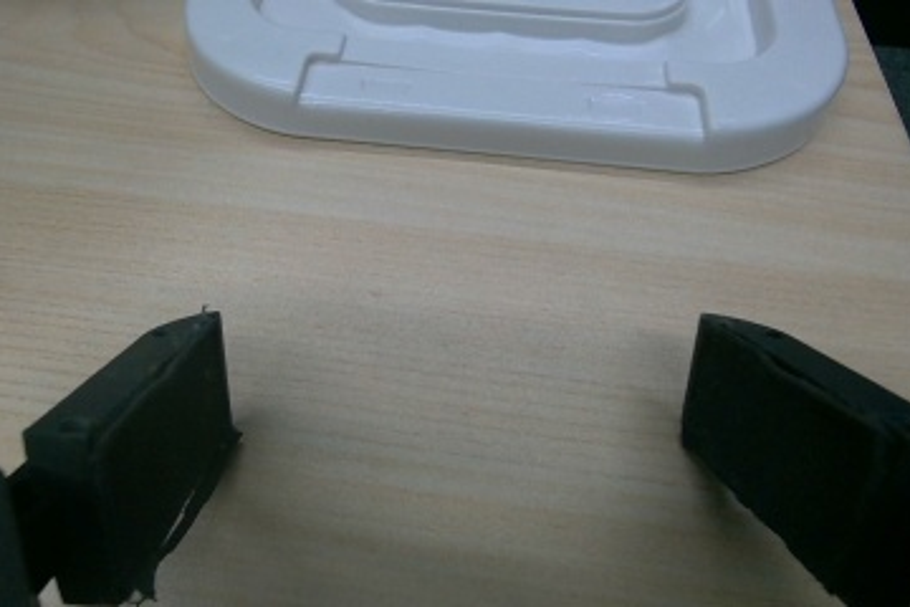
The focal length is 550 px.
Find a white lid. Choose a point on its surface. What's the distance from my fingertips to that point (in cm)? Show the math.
Where the fingertips would meet: at (452, 335), depth ≈ 11.2 cm
White lid: at (678, 84), depth ≈ 12.5 cm
Ahead = object depth - fingertip depth = 12.5 - 11.2 = 1.3 cm
Right of the fingertips ≈ 5.3 cm
Down from the fingertips ≈ -5.7 cm
Straight-line distance = √(ahead² + right² + down²) = √(1.3² + 5.3² + (-5.7)²) = 7.9 cm
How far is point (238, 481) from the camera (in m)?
0.095
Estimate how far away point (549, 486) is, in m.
0.095
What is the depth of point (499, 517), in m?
0.092
